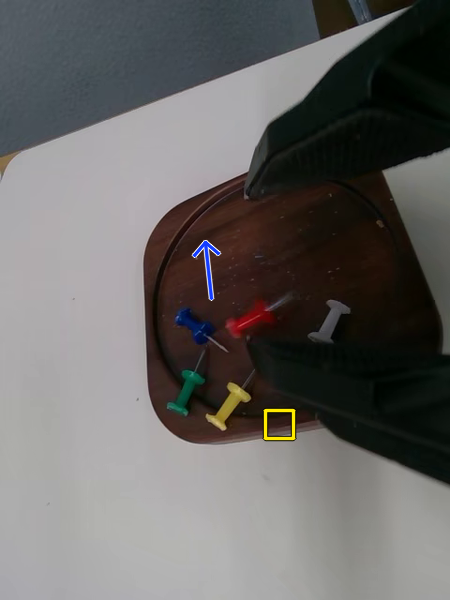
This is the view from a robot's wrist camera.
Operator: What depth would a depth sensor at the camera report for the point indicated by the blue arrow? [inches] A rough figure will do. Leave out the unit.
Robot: 6
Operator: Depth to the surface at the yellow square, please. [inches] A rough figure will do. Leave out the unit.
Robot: 4
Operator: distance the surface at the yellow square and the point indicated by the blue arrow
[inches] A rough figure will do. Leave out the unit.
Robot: 3
